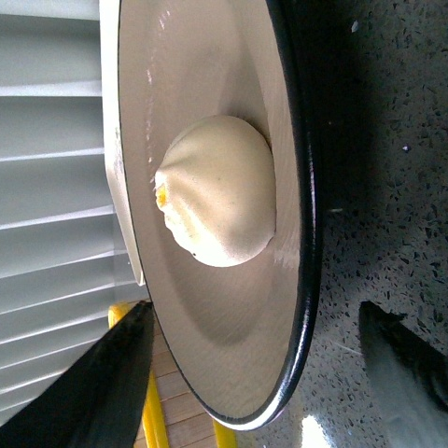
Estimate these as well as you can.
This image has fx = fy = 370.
### Fingertips to the small round off-white steamed bun, what's the distance?
4.8 cm

